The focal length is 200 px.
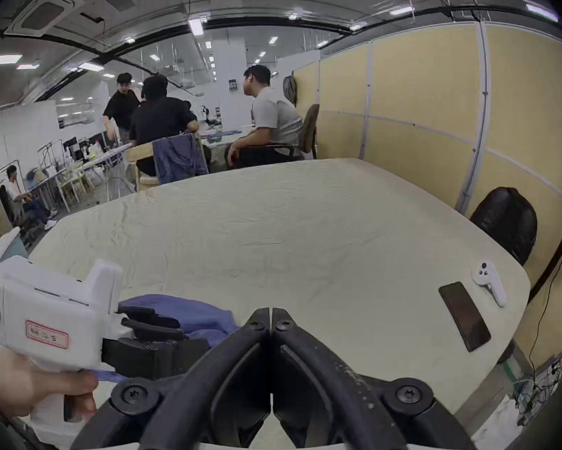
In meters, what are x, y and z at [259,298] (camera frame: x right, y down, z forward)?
(-0.040, 0.141, 0.362)

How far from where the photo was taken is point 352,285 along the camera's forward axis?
372mm

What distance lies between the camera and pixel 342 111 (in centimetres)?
171.1

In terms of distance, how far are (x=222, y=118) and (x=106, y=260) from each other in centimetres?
626.8

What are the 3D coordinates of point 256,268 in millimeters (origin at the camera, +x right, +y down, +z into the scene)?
(-53, 96, 428)

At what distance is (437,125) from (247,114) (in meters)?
6.102

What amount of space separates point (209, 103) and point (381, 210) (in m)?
7.022

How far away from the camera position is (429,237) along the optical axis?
46.7 centimetres

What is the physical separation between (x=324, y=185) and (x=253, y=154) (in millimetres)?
741

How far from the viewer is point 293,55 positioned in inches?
102.88

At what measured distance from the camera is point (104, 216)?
0.698m

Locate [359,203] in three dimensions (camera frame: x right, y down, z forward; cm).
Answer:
(26.7, -7.5, 64.6)

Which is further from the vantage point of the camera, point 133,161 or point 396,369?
point 133,161

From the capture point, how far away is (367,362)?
24.2 cm

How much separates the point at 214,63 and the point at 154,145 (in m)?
5.814

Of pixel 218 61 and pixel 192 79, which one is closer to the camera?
pixel 218 61

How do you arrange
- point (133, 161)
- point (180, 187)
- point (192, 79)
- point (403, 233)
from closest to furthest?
point (403, 233), point (180, 187), point (133, 161), point (192, 79)

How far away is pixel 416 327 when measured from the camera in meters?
0.274

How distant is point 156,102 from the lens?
1.081 meters

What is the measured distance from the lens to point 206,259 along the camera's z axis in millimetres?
458

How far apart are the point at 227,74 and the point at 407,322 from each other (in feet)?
22.660

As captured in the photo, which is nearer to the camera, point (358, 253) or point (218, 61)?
point (358, 253)

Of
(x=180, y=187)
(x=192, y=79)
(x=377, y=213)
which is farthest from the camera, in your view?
(x=192, y=79)
